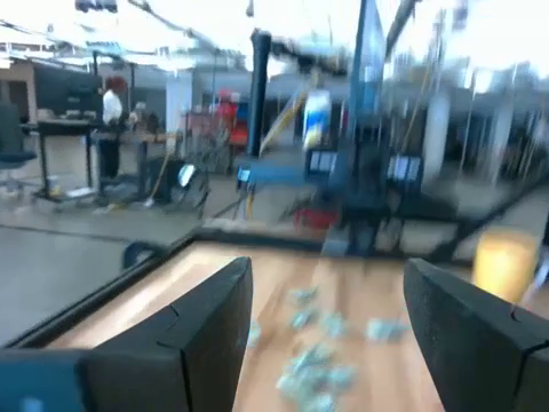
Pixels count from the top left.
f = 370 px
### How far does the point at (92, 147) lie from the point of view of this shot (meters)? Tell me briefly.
3.59m, roughly.

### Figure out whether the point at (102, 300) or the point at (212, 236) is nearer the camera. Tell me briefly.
The point at (102, 300).

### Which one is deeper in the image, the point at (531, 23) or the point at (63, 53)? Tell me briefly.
The point at (63, 53) lies farther out.

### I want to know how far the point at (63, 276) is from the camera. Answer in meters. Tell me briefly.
Around 2.25m.

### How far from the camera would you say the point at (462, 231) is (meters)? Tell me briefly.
I'd estimate 0.71m.

